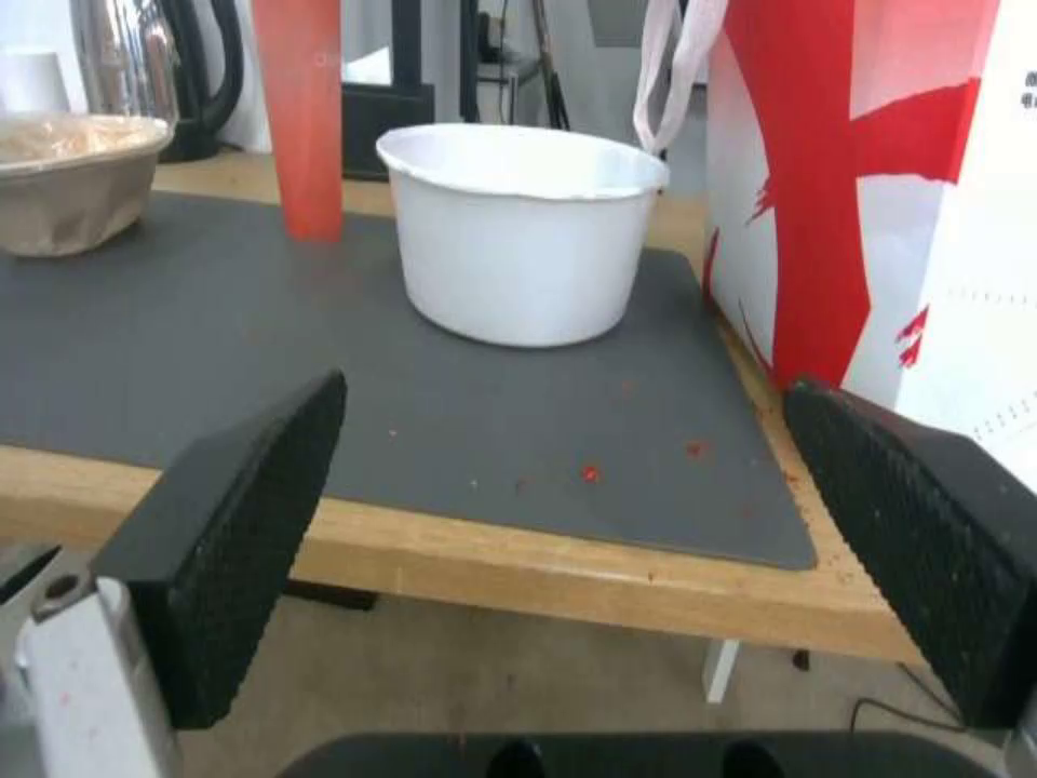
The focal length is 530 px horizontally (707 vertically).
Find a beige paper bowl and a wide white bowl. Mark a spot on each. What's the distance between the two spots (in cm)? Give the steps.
Beige paper bowl: pixel (77, 179), depth ≈ 42.1 cm
Wide white bowl: pixel (522, 230), depth ≈ 33.2 cm
Gap in the image plane ≈ 36.6 cm
Depth gap = 42.1 − 33.2 = 8.9 cm
Total distance = √(gap in the image plane² + depth gap²) = √(36.6² + 8.9²) = 37.7 cm
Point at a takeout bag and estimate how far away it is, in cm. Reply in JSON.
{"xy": [898, 185], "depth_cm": 22.6}
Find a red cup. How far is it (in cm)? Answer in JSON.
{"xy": [298, 109], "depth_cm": 47.7}
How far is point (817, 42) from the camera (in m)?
0.26
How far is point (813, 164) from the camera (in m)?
0.27
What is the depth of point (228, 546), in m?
0.07
